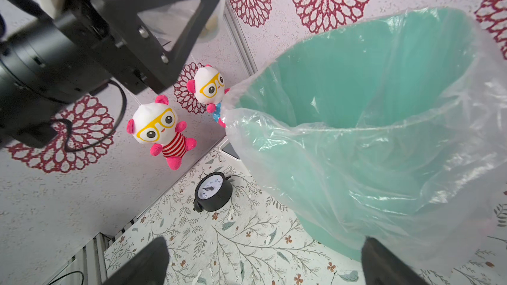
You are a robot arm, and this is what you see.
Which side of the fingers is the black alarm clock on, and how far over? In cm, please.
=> 13.3 cm to the left.
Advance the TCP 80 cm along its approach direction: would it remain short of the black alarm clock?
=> No.
